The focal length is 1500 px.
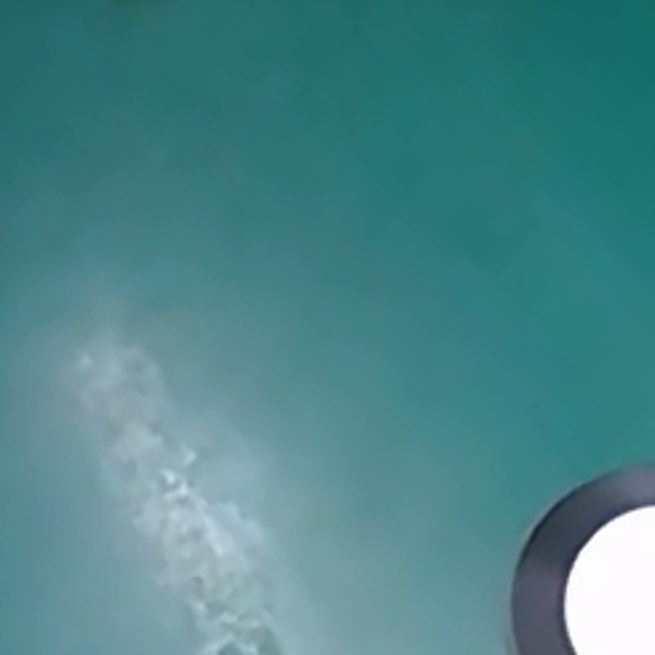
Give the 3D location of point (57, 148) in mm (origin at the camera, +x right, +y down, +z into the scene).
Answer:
(-104, -68, 570)

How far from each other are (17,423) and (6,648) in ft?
0.265

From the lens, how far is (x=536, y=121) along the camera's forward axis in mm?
567

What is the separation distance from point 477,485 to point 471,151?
138 mm

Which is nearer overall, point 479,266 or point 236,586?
point 236,586

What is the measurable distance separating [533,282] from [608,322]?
2.9cm

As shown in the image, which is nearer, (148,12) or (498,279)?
(498,279)

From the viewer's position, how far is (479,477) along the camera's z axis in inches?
19.11

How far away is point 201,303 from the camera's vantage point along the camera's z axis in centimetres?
52.5

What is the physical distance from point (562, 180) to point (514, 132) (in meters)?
0.027

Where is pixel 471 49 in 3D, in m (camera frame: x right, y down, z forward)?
(0.057, -0.110, 0.585)

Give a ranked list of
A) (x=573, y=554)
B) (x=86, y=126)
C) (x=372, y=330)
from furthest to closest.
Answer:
(x=86, y=126), (x=372, y=330), (x=573, y=554)

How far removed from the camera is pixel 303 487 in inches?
19.11

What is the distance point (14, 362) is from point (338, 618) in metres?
0.147

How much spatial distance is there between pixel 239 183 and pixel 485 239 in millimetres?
92

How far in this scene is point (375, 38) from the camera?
1.909ft

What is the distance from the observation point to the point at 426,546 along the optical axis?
471 mm

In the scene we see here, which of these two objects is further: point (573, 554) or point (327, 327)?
point (327, 327)

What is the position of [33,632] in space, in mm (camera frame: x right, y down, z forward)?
(-87, 89, 455)

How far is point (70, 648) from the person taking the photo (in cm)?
45.0

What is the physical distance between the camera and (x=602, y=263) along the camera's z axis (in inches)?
21.22

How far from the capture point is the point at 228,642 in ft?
1.486

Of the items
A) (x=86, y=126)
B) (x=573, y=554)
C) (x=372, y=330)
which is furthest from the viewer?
(x=86, y=126)
